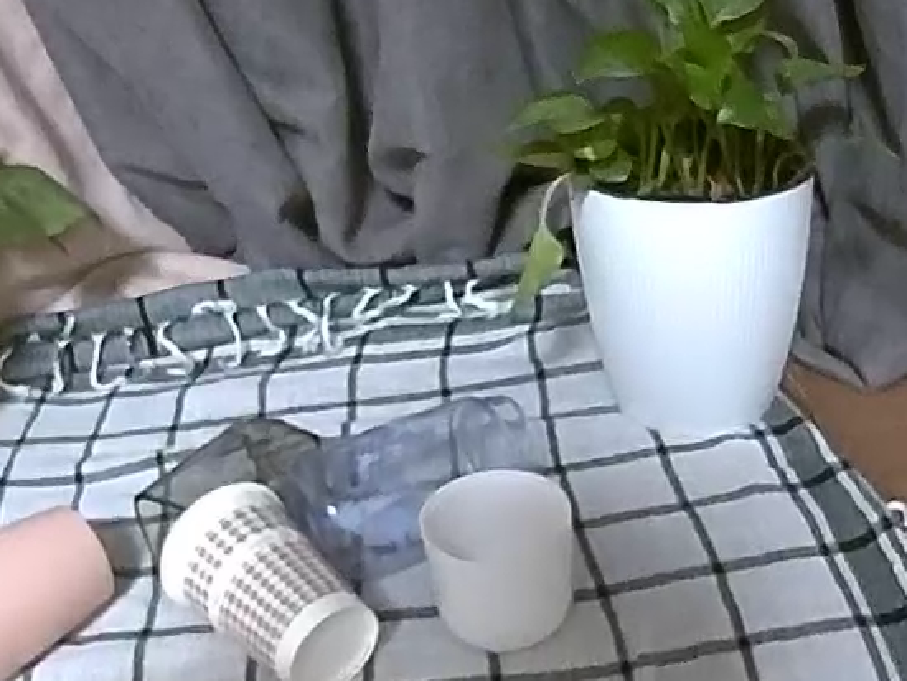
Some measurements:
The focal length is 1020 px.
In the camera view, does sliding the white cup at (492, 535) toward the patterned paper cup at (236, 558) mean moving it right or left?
left
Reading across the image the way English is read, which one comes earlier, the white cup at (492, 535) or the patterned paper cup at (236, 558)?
the patterned paper cup
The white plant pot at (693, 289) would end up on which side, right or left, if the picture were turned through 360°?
right
